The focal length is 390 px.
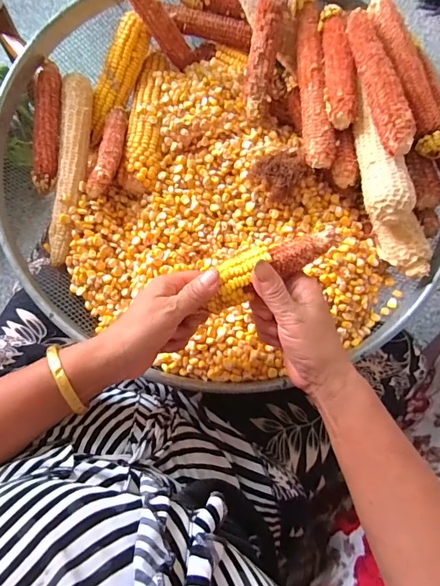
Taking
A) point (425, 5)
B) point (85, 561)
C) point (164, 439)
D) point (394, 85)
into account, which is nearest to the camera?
point (85, 561)

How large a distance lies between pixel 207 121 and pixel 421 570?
45.8 centimetres

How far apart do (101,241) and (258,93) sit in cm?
24.6

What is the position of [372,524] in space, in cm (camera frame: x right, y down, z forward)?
(11.2, 17.2, 30.8)

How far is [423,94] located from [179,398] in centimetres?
39.6

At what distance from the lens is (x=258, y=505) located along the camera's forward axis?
387mm

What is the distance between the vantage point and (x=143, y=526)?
0.22 metres

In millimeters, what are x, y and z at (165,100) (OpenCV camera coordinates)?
(-68, -235, 468)

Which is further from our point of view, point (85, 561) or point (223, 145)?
point (223, 145)

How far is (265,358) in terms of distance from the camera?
0.40 metres

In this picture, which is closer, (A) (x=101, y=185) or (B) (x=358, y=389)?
(B) (x=358, y=389)

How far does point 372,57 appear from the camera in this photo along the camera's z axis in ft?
1.30

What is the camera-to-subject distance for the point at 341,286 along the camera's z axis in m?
0.42

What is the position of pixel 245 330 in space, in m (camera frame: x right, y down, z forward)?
(0.025, 0.038, 0.416)

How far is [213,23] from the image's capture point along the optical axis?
47.9 cm

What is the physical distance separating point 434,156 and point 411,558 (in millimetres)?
351

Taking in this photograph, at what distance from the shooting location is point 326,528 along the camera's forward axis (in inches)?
18.51

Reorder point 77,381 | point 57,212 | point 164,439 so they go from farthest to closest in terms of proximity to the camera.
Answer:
1. point 57,212
2. point 164,439
3. point 77,381

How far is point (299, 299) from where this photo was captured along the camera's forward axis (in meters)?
0.34

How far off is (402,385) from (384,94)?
311mm

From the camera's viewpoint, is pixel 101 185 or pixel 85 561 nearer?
pixel 85 561

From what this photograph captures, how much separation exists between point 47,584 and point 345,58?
19.75 inches

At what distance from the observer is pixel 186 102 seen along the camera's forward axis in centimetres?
46.9
